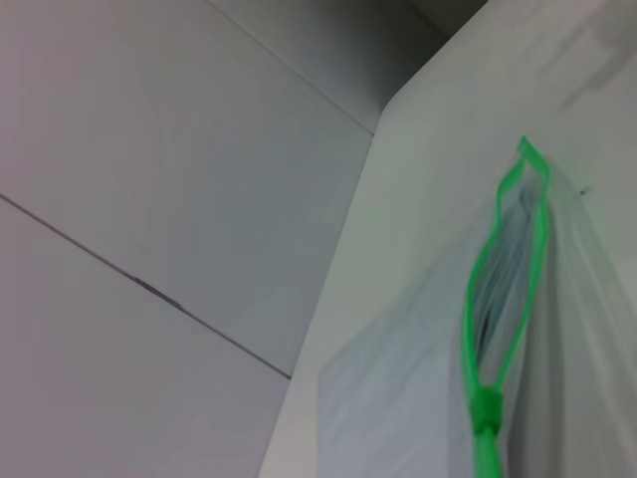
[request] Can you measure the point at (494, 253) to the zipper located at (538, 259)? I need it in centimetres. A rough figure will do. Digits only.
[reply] 4
